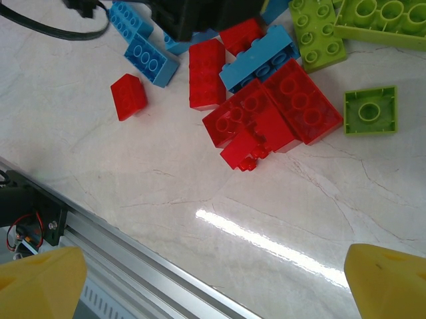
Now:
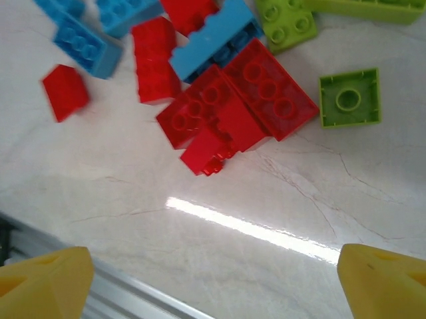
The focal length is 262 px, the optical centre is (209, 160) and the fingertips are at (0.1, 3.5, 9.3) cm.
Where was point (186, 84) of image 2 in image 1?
[230, 94]
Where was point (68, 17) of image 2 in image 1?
[138, 37]
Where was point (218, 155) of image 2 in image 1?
[253, 154]
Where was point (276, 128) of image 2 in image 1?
[305, 134]
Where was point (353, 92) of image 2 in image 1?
[373, 105]
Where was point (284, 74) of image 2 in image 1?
[315, 89]
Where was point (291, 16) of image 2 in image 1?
[324, 42]
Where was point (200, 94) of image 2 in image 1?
[242, 102]
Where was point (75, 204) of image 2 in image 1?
[124, 192]
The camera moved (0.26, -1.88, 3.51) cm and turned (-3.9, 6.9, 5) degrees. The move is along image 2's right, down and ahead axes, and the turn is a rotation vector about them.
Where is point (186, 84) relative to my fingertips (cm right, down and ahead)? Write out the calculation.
Match in image 1: (230, 94)
Lens distortion: small
Without the rotation = (230, 94) rotated by (3.9, -6.9, -5) degrees = (192, 75)
Parallax in y = 75 - 84 = -9 px, too small to triangulate
Depth ≈ 21.8 cm
Right of the camera = (x - centre x) * depth / focal length = (186 - 209) * 21.8 / 262 = -1.9 cm
Down from the camera = (y - centre y) * depth / focal length = (84 - 160) * 21.8 / 262 = -6.3 cm
Offset = (right, down, depth) - fingertips = (-1.9, -6.3, 21.8) - (0.1, 3.5, 9.3) = (-2.0, -9.8, 12.5) cm
Would the fingertips close on that exact spot? no
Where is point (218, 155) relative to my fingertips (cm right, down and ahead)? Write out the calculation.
Match in image 1: (253, 154)
Lens distortion: small
Without the rotation = (253, 154) rotated by (3.9, -6.9, -5) degrees = (220, 134)
Parallax in y = 134 - 155 = -21 px
Pixels from centre = 134 - 160 = -26 px
Depth = (focal length * move down - pixels from centre * move ahead) / parallax = (262 * (-1.88) - (-26) * 3.51) / (-21) = (-492.56 - (-91.26)) / (-21) = -401.3 / (-21) = 19.1 cm
Right of the camera = (x - centre x) * depth / focal length = (218 - 209) * 19.1 / 262 = 0.7 cm
Down from the camera = (y - centre y) * depth / focal length = (155 - 160) * 19.1 / 262 = -0.4 cm
Offset = (right, down, depth) - fingertips = (0.7, -0.4, 19.1) - (0.1, 3.5, 9.3) = (0.6, -3.9, 9.8) cm
Would the fingertips close on that exact spot? no
